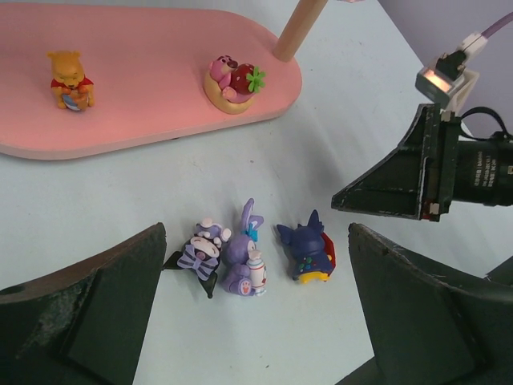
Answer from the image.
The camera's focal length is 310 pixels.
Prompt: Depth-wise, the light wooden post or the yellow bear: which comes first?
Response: The yellow bear, it seems.

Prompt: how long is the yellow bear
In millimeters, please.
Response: Roughly 48 millimetres at its longest.

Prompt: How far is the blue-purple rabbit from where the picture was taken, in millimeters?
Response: Estimated at 281 millimetres.

